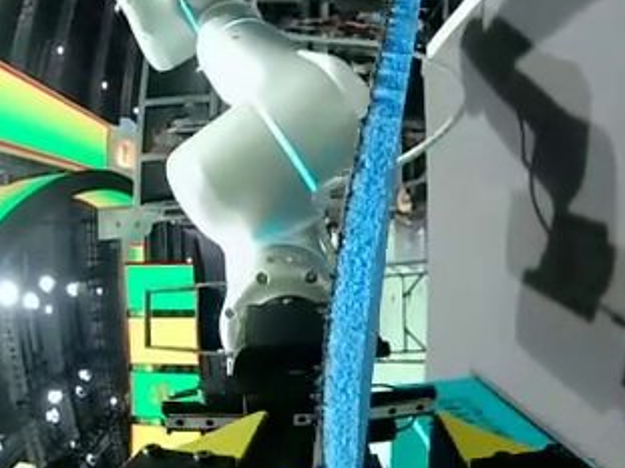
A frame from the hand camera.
- lens-to-point at [443, 3] distance: 250 cm
- depth to the point at [185, 298]: 255 cm
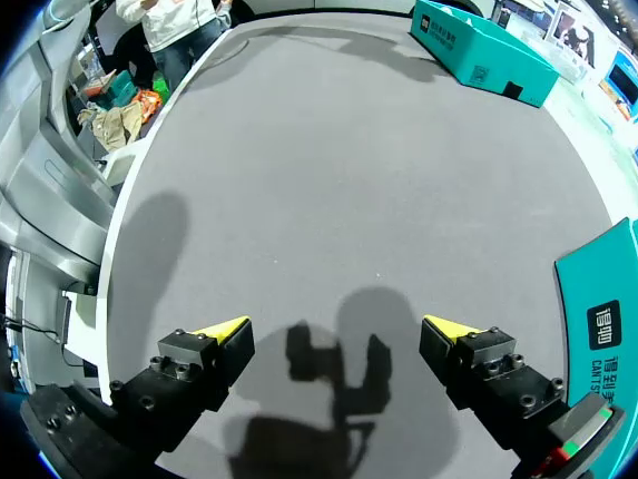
- lens-to-point at [272, 414] distance: 17 cm
- depth to the point at [232, 179]: 27 cm
